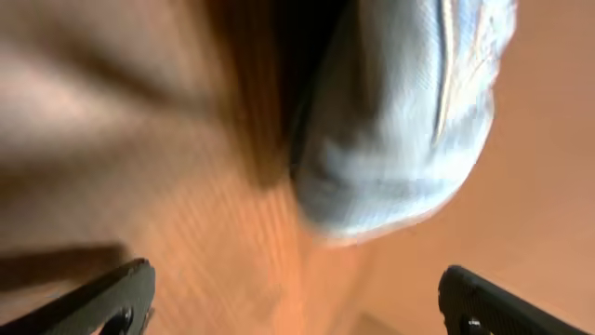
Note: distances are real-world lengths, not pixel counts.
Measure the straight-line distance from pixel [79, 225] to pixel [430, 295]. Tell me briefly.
My estimate is 962 mm.

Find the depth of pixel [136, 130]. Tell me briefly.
Its depth is about 80 mm.

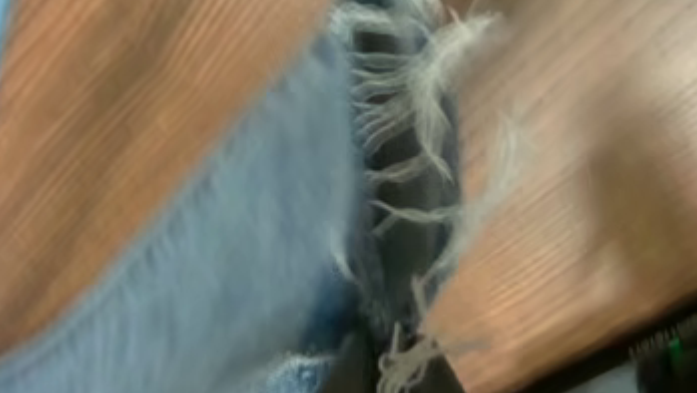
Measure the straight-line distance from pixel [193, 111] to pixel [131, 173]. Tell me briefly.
My estimate is 62 mm.

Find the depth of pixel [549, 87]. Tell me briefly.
Its depth is about 281 mm.

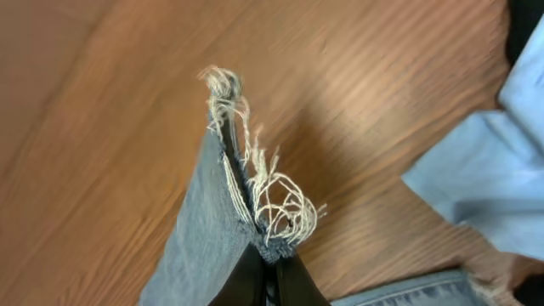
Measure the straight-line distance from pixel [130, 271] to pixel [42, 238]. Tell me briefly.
My estimate is 209 mm.

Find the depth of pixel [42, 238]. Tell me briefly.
Its depth is about 467 mm.

